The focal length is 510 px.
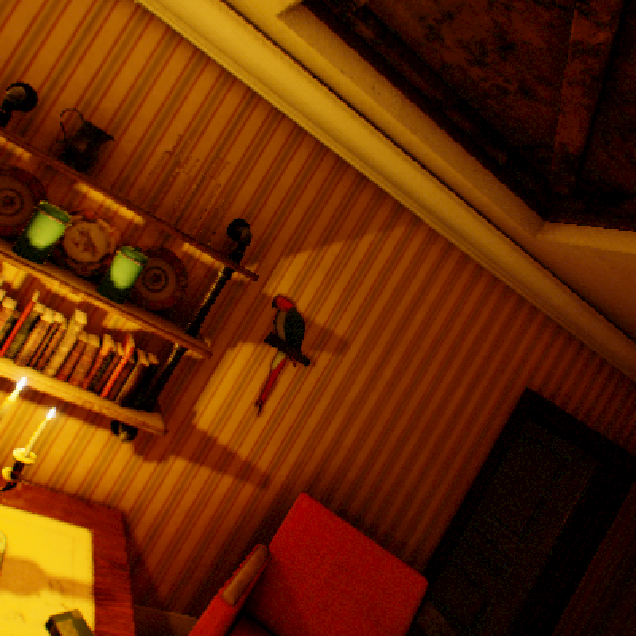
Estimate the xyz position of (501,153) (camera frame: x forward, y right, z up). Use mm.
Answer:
(2684, 975, 889)

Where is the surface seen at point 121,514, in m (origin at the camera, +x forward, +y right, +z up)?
(2.82, -1.07, -1.04)

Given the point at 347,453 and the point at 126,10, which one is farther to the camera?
the point at 347,453

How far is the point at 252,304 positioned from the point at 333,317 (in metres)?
0.53

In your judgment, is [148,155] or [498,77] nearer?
[498,77]

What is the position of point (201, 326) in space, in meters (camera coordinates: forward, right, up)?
(2.58, -0.60, -0.03)

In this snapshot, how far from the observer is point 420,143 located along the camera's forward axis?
8.81 feet

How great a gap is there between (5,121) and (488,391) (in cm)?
341

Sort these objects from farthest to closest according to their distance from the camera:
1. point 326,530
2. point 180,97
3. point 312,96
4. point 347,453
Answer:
point 347,453
point 326,530
point 312,96
point 180,97

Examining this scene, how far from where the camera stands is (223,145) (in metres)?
2.56

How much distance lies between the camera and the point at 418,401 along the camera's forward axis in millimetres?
3588

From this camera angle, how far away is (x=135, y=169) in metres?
2.42

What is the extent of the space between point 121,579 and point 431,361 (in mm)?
2205

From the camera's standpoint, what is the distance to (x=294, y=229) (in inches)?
113

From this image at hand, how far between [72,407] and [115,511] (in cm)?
63

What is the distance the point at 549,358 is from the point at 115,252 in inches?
128

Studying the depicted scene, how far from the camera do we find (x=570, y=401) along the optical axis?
14.0 feet

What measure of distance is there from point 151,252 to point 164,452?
1.14 m

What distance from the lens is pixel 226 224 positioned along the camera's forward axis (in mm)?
2689

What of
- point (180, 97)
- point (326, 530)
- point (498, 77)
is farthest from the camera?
point (326, 530)

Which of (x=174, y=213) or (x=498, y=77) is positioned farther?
(x=174, y=213)

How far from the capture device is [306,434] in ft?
10.7

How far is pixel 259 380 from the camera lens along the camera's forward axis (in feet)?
9.94
